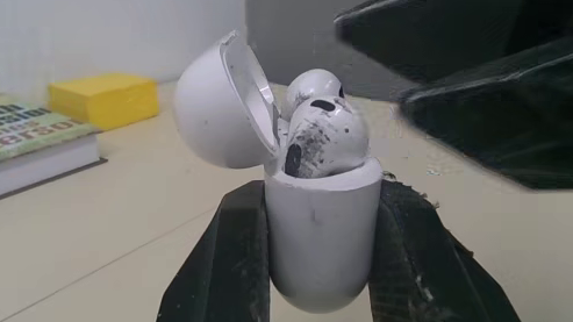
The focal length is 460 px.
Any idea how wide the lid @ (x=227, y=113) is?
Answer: 0.017 meters
